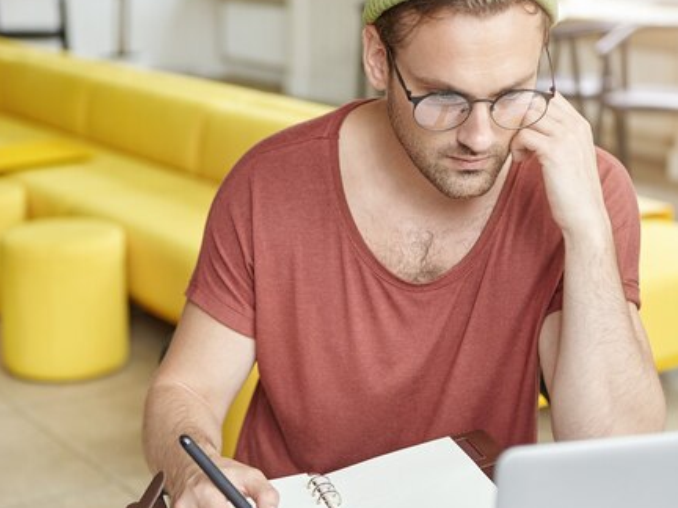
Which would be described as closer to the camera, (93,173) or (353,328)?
(353,328)

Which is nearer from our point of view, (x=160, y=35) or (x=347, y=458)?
(x=347, y=458)

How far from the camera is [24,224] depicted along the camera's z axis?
4198 millimetres

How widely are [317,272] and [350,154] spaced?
0.18m

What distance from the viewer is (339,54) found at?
32.9ft

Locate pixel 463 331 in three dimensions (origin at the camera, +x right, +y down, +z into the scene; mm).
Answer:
(162, 101, 1613)

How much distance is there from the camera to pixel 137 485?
10.5 ft

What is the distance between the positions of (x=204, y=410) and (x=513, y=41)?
60 centimetres

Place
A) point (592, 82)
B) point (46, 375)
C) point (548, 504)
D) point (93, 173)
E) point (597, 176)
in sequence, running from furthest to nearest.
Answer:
point (592, 82) > point (93, 173) > point (46, 375) > point (597, 176) > point (548, 504)

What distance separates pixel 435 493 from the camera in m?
1.33

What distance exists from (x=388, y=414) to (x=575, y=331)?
0.28 m

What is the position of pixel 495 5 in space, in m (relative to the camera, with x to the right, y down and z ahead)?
(0.18, -0.29, 1.44)

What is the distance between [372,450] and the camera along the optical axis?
5.52 feet

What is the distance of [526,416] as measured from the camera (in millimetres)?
1657

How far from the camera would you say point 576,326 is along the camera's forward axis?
1.53m

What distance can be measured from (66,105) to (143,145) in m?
0.80

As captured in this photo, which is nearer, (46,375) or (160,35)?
(46,375)

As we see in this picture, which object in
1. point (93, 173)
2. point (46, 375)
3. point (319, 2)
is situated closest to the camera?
point (46, 375)

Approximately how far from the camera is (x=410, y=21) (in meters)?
1.47

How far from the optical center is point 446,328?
1.62m

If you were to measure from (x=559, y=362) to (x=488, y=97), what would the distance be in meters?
0.36

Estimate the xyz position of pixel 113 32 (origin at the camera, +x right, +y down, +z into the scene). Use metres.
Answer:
(-2.04, -2.01, 11.29)

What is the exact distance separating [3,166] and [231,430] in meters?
2.39
